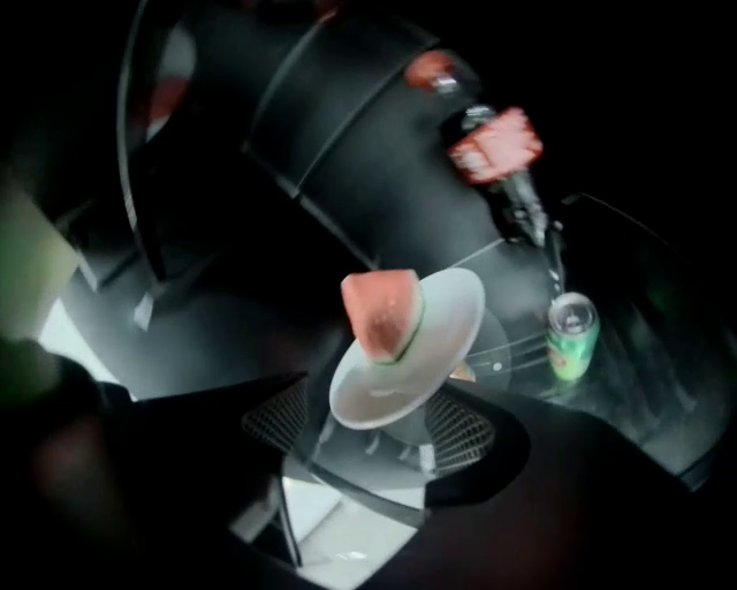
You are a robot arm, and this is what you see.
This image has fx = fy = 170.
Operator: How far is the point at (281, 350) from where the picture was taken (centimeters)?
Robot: about 15.8cm
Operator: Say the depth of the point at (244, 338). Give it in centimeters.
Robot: about 13.9cm
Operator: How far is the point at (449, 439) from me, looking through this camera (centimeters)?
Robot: about 6.0cm
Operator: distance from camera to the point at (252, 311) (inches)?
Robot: about 6.0in
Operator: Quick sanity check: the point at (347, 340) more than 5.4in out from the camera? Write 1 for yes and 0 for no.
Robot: 1
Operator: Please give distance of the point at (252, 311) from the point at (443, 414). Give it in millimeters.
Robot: about 175mm
